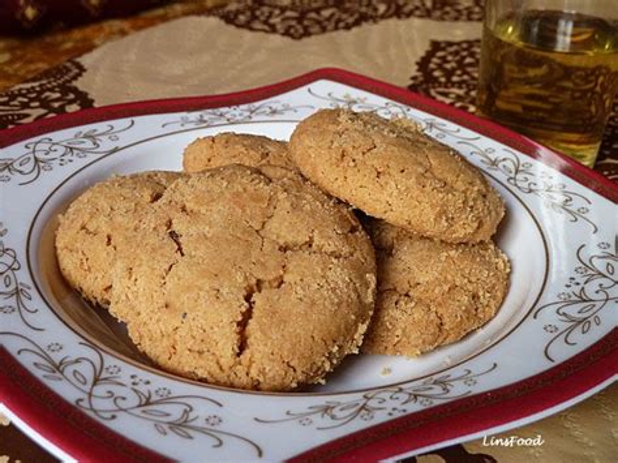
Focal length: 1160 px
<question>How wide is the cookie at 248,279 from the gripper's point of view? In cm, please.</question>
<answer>7.1 centimeters</answer>
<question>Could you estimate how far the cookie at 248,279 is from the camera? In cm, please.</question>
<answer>31.7 centimeters</answer>
